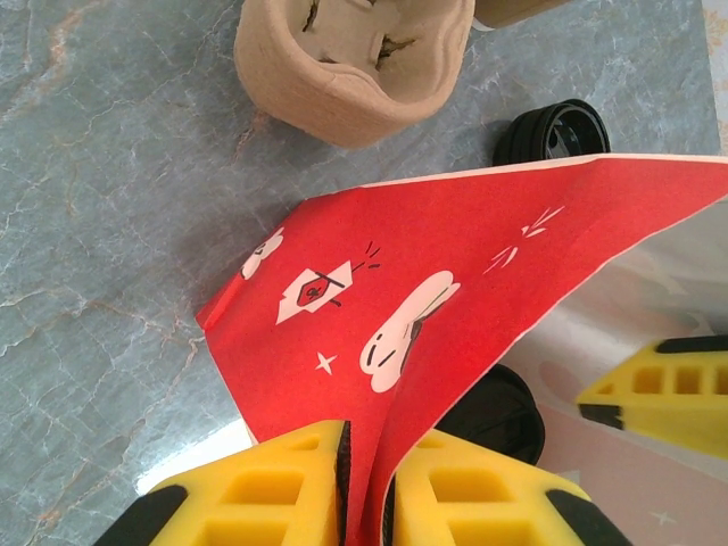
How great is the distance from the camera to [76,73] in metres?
0.246

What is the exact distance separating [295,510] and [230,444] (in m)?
0.270

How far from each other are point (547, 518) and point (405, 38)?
24.7 centimetres

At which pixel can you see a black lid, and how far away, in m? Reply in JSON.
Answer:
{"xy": [553, 131], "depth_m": 0.360}

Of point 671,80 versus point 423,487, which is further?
point 671,80

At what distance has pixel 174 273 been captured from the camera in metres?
0.277

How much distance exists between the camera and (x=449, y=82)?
0.750 feet

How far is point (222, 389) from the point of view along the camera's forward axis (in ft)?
0.974

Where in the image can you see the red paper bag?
(432, 307)

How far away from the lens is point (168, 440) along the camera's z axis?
283 mm

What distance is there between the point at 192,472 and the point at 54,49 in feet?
0.885

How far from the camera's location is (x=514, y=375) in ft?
0.844

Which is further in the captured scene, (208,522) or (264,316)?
(264,316)

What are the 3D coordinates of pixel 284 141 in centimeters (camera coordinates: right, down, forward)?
(-5.0, -9.0, 30.3)

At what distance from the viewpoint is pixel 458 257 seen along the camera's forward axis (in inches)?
4.82

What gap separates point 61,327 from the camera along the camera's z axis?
0.252 metres

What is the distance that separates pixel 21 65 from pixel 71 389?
7.04 inches

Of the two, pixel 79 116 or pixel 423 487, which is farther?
pixel 79 116

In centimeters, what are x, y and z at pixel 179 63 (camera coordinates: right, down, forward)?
(-10.9, -12.8, 26.9)
